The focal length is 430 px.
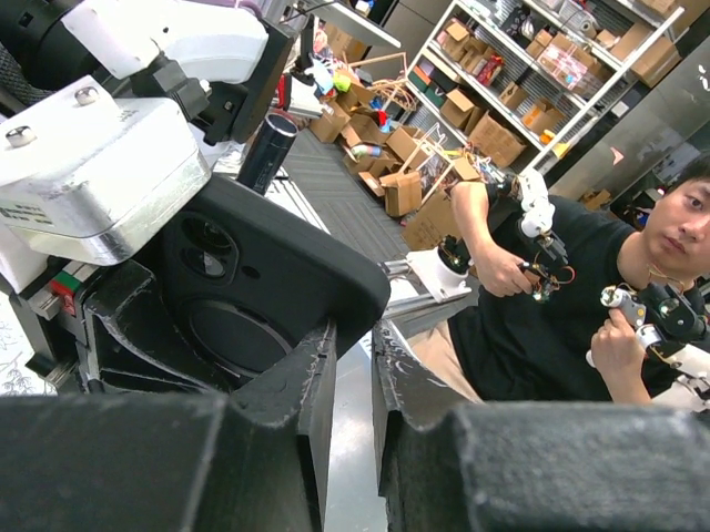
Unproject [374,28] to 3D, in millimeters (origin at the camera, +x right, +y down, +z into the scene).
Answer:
(40, -543, 963)

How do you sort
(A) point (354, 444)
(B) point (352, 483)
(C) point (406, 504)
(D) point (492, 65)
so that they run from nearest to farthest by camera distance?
1. (C) point (406, 504)
2. (B) point (352, 483)
3. (A) point (354, 444)
4. (D) point (492, 65)

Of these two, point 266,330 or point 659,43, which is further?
point 659,43

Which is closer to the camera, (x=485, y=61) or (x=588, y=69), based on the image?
(x=588, y=69)

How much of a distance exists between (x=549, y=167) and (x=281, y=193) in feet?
10.22

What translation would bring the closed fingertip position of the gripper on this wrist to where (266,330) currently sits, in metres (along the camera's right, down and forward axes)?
(-0.031, 0.003, 0.010)

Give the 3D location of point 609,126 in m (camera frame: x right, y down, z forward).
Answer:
(2.021, -1.145, 3.421)

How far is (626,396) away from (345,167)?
9.318 feet

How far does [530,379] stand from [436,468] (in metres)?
1.08

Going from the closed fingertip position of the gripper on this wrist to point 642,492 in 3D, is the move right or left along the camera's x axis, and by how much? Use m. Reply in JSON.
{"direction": "right", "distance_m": 0.022}

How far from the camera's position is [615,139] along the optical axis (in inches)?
139.74

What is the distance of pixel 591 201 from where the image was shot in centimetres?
410.9

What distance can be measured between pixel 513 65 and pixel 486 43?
32.2cm

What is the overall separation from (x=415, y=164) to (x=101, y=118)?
3.56 metres

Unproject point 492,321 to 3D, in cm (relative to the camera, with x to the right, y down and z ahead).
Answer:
(34.0, 13.1, 108.4)

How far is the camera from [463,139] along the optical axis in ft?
12.53

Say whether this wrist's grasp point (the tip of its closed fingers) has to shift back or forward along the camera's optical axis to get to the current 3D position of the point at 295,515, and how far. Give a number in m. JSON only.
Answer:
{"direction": "back", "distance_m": 0.082}

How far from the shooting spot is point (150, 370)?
0.608 feet

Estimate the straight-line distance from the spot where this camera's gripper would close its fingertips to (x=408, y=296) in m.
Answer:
0.90

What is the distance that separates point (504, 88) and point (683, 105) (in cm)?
140.9

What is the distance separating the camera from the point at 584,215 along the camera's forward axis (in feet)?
3.27

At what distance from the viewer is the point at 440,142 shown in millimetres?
3766

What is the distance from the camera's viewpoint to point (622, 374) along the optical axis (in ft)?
2.37

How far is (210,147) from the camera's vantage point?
1.458 ft

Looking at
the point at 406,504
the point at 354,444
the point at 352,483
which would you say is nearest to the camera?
the point at 406,504

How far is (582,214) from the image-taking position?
999 millimetres

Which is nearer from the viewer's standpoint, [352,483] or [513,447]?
[513,447]
